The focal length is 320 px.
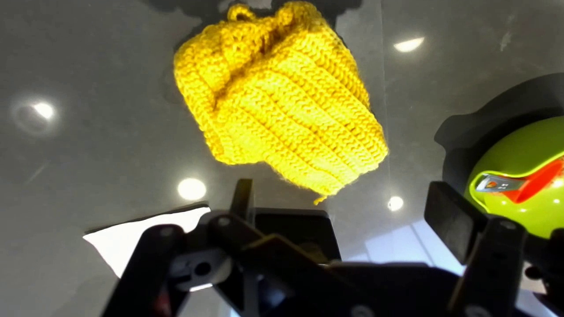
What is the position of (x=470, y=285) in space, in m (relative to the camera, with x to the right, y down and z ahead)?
(0.045, 0.030, 0.077)

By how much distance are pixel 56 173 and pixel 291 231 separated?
27.1cm

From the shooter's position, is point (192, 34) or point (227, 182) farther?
point (227, 182)

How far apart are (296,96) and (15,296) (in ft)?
1.671

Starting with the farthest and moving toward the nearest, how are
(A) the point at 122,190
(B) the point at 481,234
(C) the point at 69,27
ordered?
(A) the point at 122,190 > (C) the point at 69,27 > (B) the point at 481,234

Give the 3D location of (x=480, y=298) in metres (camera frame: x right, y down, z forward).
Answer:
(0.044, 0.031, 0.073)

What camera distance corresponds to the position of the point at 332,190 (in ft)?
1.082

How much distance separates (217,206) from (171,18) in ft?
0.708

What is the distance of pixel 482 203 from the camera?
35.7 cm

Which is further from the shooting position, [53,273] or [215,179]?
[53,273]

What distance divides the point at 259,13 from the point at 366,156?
6.43 inches

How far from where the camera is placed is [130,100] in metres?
0.318

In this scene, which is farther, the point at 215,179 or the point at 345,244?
the point at 345,244

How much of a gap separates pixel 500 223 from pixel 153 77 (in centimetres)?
29.5

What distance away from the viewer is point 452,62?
12.34 inches

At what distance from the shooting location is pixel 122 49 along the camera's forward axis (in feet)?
0.959

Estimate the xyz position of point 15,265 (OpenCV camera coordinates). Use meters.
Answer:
(-0.356, 0.143, 0.432)

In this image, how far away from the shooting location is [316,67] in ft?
0.866

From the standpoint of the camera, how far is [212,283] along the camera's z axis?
0.380 feet

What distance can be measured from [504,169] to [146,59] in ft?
1.180

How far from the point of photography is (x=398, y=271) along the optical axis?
0.308ft

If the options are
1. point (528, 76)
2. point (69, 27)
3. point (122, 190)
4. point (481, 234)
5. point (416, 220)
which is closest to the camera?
point (481, 234)

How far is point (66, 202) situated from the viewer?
1.246 ft
